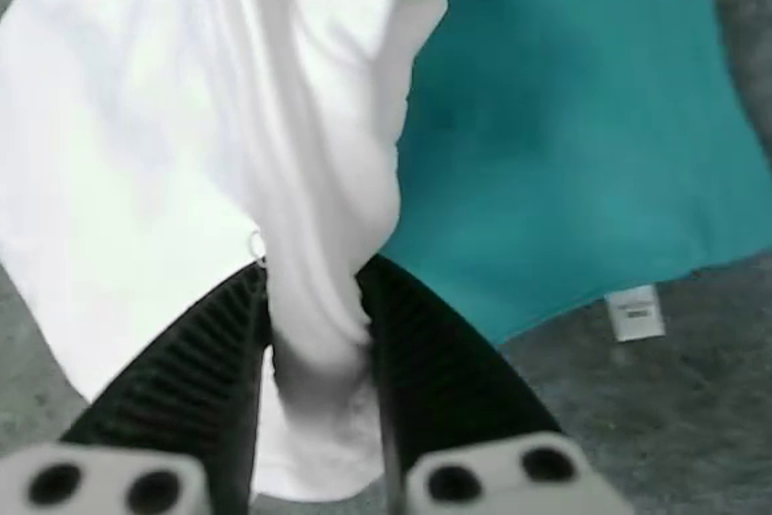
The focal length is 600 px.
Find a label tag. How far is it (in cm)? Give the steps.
Pixel: (634, 308)
Edges: (611, 319), (659, 309)
Apparent size = √((659 − 611)² + (319 − 309)²) = 49 px
Actual size ≈ 1.7 cm
Depth = focal length × actual size / apparent size = 600 × 1.7 / 49 = 20.8 cm
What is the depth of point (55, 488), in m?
0.072
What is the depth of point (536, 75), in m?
0.189
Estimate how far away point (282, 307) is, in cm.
11.7
